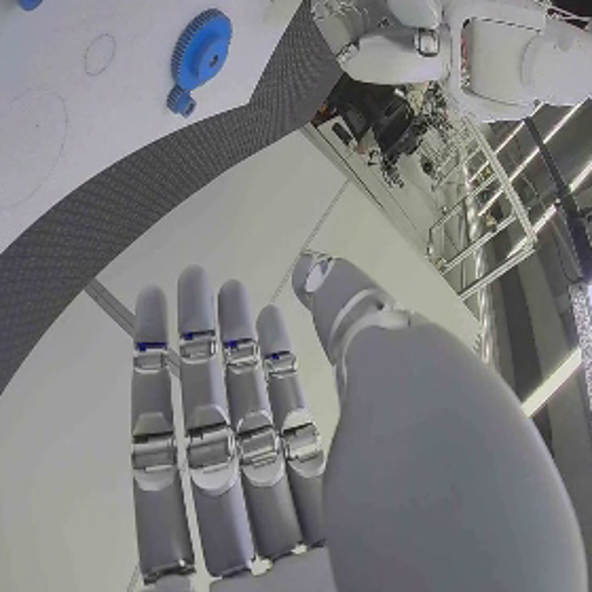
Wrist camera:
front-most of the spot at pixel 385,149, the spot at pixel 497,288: The spot at pixel 385,149
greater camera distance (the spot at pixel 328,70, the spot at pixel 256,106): The spot at pixel 328,70
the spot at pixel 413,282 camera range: 1179 millimetres
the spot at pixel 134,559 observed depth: 727 millimetres
